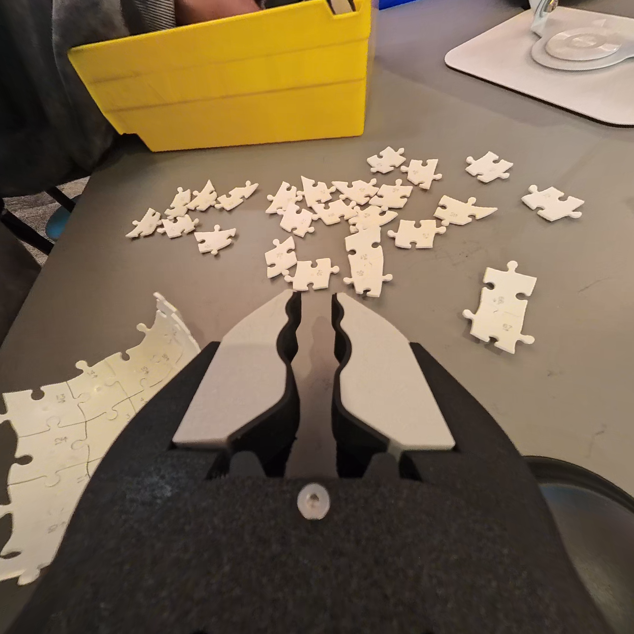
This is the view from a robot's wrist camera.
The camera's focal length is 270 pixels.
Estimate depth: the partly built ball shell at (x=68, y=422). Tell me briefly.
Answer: About 160 millimetres from the camera.
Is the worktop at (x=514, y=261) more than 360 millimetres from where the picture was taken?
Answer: no
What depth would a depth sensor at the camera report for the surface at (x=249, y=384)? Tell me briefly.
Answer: Approximately 77 millimetres.
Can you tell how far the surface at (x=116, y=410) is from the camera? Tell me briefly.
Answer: It's about 171 millimetres away.
